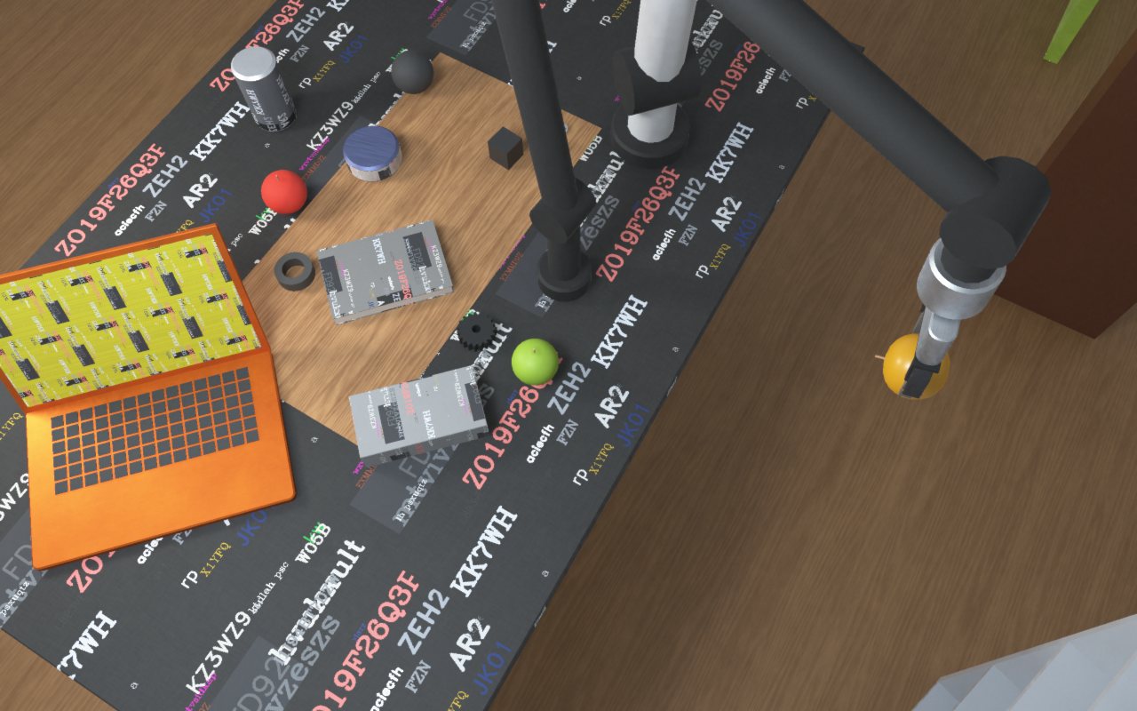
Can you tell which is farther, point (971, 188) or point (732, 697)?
point (732, 697)

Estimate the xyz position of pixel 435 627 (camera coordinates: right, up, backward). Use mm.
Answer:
(-162, -331, -1127)

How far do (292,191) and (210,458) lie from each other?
0.40 meters

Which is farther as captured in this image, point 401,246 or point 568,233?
point 401,246

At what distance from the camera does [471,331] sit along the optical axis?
50.42 inches

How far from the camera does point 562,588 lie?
1.91m

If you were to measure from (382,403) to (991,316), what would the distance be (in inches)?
62.35

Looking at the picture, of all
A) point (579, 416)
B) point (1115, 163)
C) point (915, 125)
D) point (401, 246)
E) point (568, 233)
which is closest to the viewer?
point (915, 125)

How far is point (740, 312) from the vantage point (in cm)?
218.9

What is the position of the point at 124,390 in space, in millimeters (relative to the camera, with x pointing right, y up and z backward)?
(-601, -48, -1251)

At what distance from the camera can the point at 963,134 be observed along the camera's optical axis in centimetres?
241.1

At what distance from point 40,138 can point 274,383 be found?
5.411ft

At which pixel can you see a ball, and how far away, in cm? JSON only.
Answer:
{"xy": [412, 72], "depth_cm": 142.9}

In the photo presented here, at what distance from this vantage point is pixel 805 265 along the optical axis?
2244mm

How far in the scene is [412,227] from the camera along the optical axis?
4.440 ft

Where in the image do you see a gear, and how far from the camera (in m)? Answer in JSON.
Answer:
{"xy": [476, 338], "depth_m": 1.276}

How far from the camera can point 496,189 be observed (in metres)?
1.40

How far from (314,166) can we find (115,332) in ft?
1.30

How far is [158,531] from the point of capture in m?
1.17
